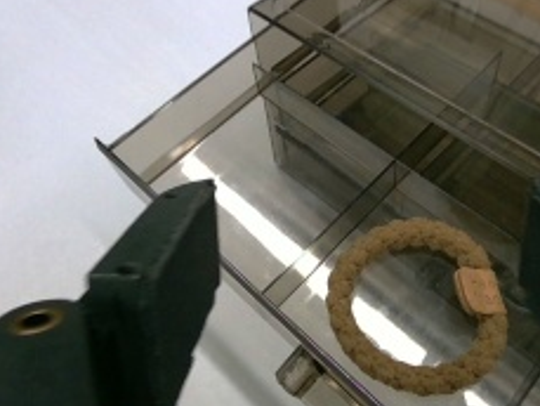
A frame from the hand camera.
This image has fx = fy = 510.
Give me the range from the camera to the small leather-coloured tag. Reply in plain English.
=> The small leather-coloured tag sits about 0.152 m away.
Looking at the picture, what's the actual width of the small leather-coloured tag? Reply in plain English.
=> 0.012 m, roughly.
